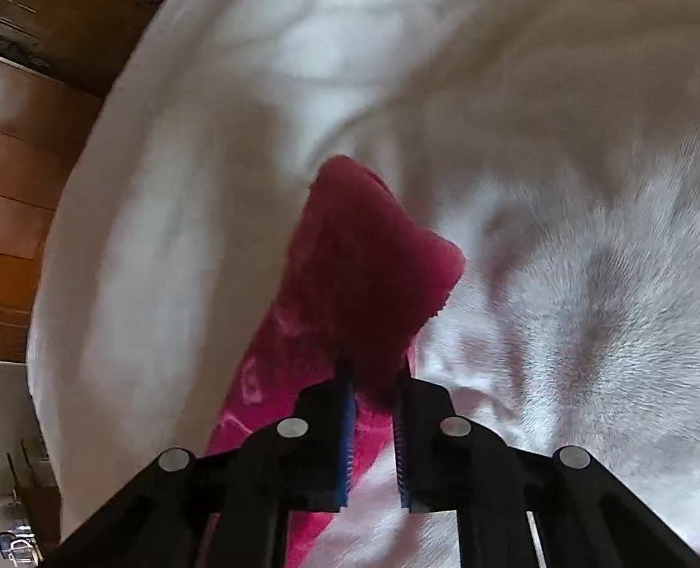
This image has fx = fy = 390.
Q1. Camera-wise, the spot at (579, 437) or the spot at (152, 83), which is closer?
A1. spot at (579, 437)

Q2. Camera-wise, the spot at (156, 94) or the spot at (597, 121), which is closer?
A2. spot at (597, 121)

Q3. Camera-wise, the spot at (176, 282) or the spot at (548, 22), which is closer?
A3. spot at (548, 22)

